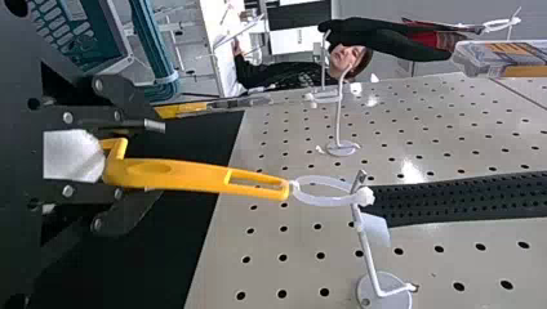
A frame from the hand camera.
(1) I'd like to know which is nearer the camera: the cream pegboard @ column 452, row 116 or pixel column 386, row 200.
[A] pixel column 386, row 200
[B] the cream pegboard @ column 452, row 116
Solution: A
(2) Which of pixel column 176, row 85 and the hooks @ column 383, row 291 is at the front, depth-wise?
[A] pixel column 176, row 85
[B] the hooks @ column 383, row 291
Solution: B
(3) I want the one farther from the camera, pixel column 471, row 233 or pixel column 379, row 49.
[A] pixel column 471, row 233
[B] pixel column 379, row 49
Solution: B
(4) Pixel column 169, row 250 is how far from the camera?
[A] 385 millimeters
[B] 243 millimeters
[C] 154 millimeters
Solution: B
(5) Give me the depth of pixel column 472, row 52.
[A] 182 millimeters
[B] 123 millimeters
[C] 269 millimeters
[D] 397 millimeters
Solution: C
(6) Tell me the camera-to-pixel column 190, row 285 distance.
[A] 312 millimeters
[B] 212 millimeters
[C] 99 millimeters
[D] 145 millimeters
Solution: B
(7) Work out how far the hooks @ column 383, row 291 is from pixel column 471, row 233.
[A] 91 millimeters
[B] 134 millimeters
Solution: A
